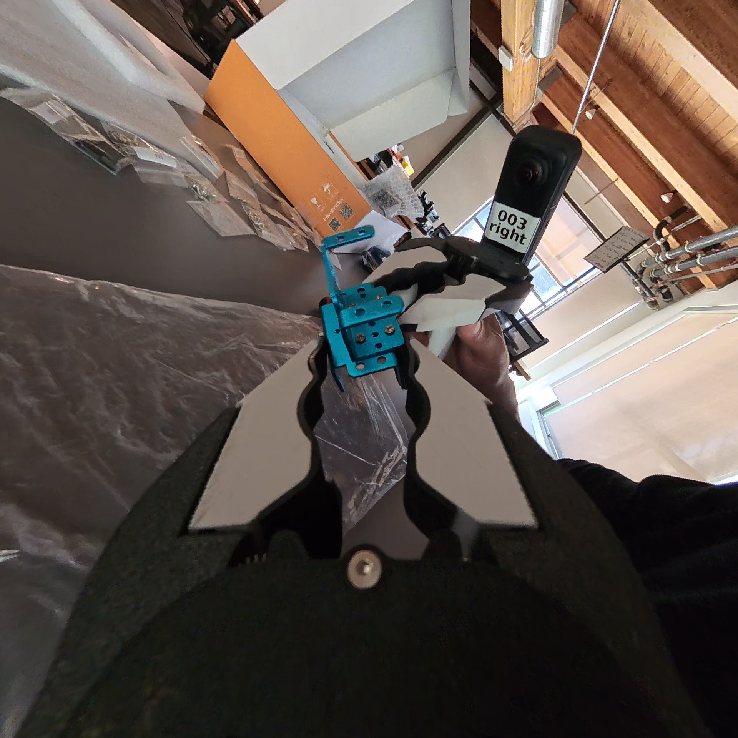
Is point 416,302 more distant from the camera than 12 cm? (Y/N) Y
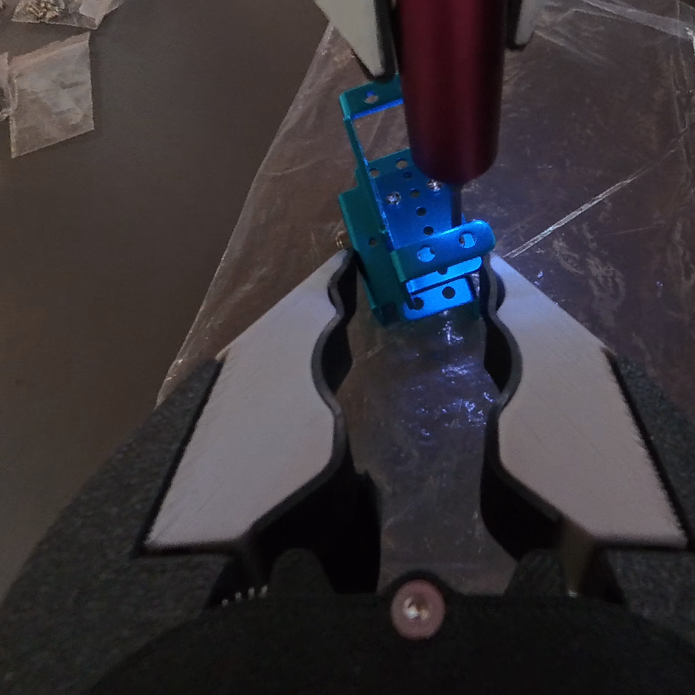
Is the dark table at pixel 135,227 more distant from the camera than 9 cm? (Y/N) Y
